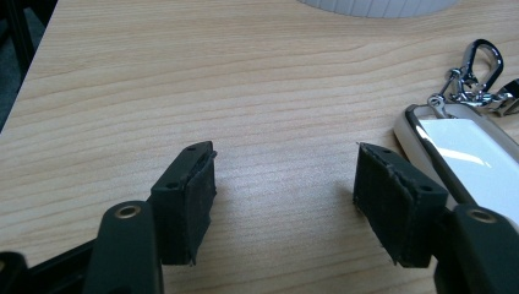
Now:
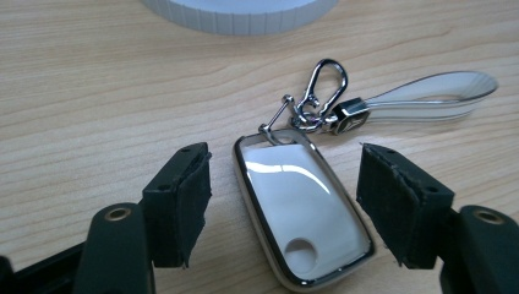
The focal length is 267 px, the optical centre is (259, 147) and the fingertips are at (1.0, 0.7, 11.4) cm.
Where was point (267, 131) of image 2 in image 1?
[441, 101]
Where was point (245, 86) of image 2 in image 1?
[388, 64]
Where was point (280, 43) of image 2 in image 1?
[416, 26]
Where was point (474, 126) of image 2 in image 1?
out of view
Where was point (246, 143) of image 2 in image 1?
[417, 113]
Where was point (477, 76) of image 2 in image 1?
out of view
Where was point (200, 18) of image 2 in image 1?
[336, 0]
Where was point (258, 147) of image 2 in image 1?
[429, 118]
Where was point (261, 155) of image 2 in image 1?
[436, 126]
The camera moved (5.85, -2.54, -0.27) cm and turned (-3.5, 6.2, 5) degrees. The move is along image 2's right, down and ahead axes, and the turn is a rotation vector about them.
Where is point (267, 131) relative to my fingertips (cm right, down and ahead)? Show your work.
Same point in image 1: (441, 101)
Lens distortion: small
Without the rotation = (441, 101) rotated by (3.5, -6.2, -5) degrees = (399, 74)
Parallax in x = 399 - 267 = 132 px
Pixels from centre = 399 - 259 = 140 px
Depth = (focal length * move right - pixels from centre * move ahead) / parallax = (267 * 5.85 - 140 * (-0.27)) / 132 = (1561.95 - (-37.8)) / 132 = 1599.75 / 132 = 12.1 cm
Right of the camera = (x - centre x) * depth / focal length = (267 - 259) * 12.1 / 267 = 0.4 cm
Down from the camera = (y - centre y) * depth / focal length = (131 - 147) * 12.1 / 267 = -0.7 cm
From the fingertips = (right, down, depth) - fingertips = (0.4, -0.7, 12.1) - (1.0, 0.7, 11.4) = (-0.6, -1.4, 0.7) cm
Between the fingers? maybe
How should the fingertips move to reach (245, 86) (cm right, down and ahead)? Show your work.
Same point in image 1: (388, 64)
Lens distortion: small
Without the rotation = (388, 64) rotated by (3.5, -6.2, -5) degrees = (348, 40)
Parallax in x = 348 - 245 = 103 px
Pixels from centre = 348 - 259 = 89 px
Depth = (focal length * move right - pixels from centre * move ahead) / parallax = (267 * 5.85 - 89 * (-0.27)) / 103 = (1561.95 - (-24.03)) / 103 = 1585.98 / 103 = 15.4 cm
Right of the camera = (x - centre x) * depth / focal length = (245 - 259) * 15.4 / 267 = -0.8 cm
Down from the camera = (y - centre y) * depth / focal length = (86 - 147) * 15.4 / 267 = -3.5 cm
From the fingertips = (right, down, depth) - fingertips = (-0.8, -3.5, 15.4) - (1.0, 0.7, 11.4) = (-1.8, -4.2, 4.0) cm
Between the fingers? no
